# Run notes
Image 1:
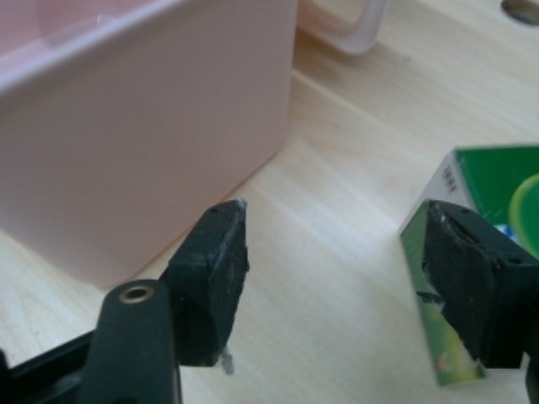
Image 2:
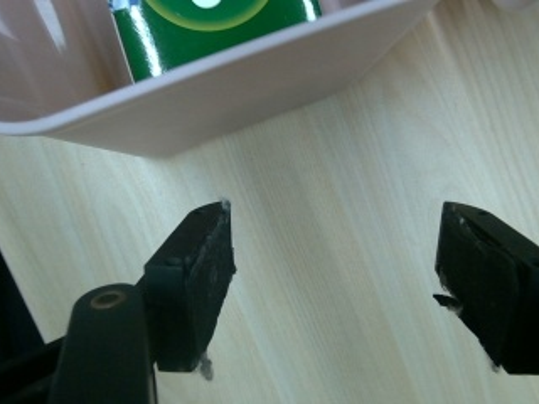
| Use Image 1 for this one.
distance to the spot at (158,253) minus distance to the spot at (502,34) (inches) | -4 |
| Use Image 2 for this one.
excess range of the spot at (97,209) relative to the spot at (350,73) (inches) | 2 |
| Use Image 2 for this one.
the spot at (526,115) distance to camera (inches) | 9 |
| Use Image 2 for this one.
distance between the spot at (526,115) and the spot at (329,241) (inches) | 6 |
